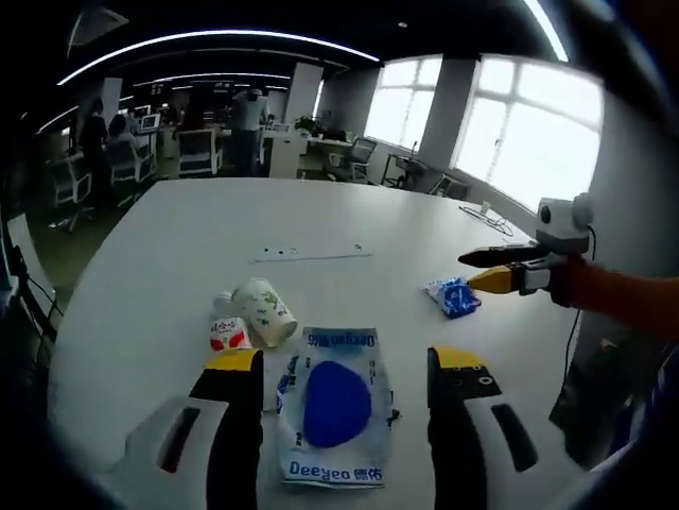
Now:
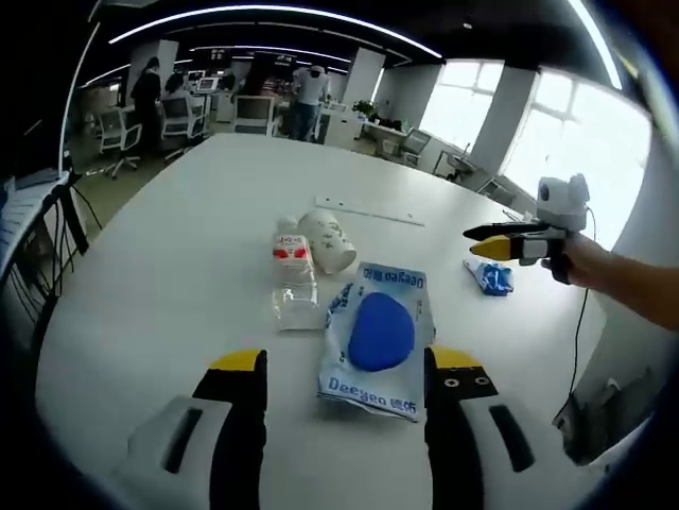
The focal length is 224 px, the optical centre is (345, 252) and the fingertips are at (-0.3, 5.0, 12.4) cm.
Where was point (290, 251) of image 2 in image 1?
[225, 340]
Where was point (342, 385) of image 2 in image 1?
[303, 468]
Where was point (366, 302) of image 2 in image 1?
[315, 374]
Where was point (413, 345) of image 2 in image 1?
[371, 412]
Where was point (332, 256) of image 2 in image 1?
[272, 330]
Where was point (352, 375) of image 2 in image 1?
[312, 455]
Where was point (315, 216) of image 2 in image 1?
[248, 288]
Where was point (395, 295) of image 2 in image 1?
[344, 361]
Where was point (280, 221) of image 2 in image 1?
[216, 297]
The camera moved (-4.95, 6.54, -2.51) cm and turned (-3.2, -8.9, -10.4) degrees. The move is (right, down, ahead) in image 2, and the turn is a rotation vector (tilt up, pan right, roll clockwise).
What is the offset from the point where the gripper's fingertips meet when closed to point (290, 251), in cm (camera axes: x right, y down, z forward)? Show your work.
Match in image 1: (225, 340)
Lens distortion: too large to triangulate
Depth ≈ 26.5 cm
Right of the camera ≈ -6.7 cm
Down from the camera ≈ -0.2 cm
Offset = (right, down, depth) − fingertips = (-6.7, -0.2, 26.5) − (-0.3, 5.0, 12.4) = (-6.4, -5.2, 14.1) cm
Between the fingers? no
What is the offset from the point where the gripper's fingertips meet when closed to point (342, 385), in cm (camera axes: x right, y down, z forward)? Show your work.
Match in image 1: (303, 468)
Lens distortion: too large to triangulate
Depth ≈ 17.6 cm
Right of the camera ≈ -0.3 cm
Down from the camera ≈ 11.9 cm
Offset = (right, down, depth) − fingertips = (-0.3, 11.9, 17.6) − (-0.3, 5.0, 12.4) = (0.0, 6.9, 5.2) cm
Between the fingers? no
